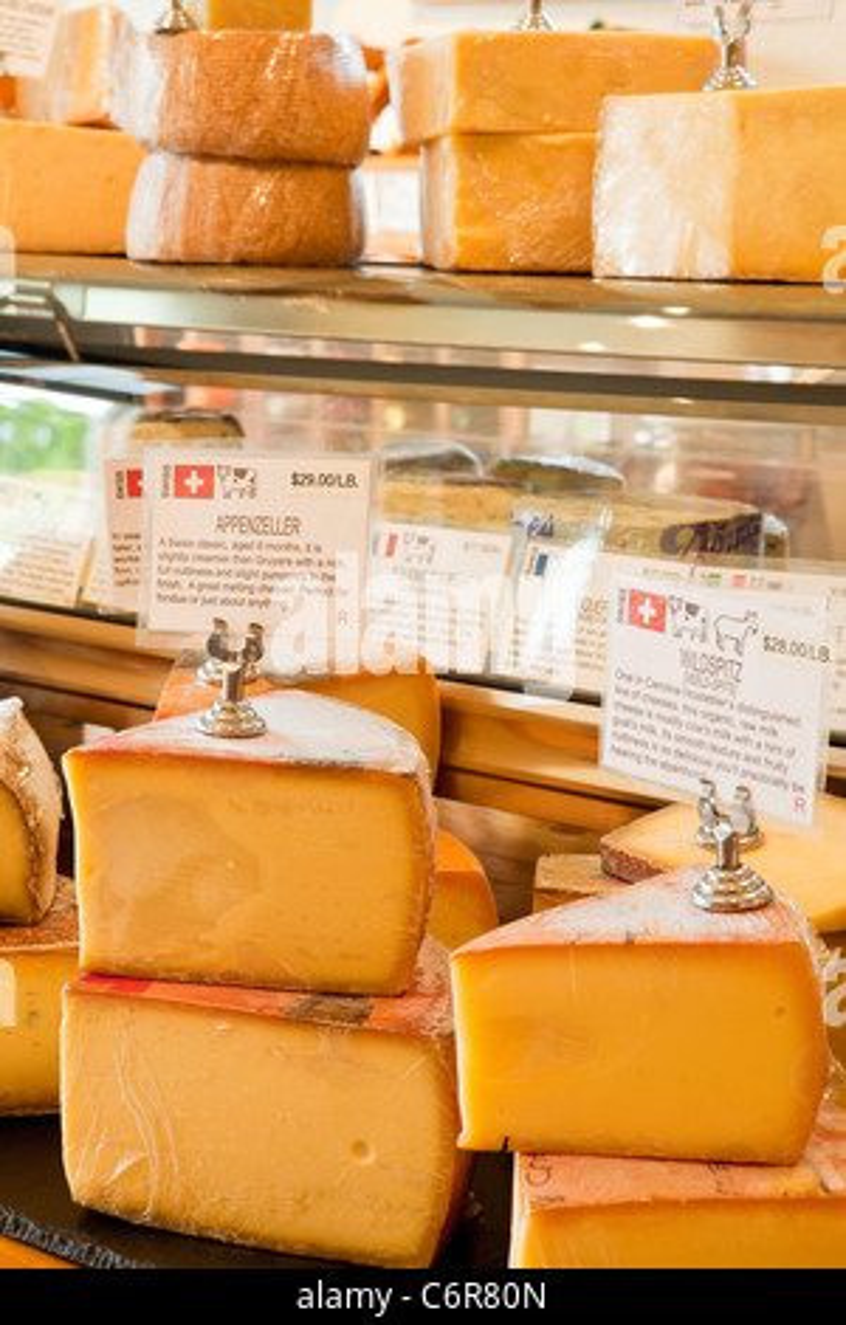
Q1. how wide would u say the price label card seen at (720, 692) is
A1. 9.8 cm

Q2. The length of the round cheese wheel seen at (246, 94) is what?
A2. 12.1 cm

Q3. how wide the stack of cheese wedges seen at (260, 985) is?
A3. 16.1 cm

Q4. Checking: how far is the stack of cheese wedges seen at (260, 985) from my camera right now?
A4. 101.6 cm

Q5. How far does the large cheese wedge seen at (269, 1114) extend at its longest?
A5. 17.4 cm

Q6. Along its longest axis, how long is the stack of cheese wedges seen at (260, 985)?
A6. 25.0 cm

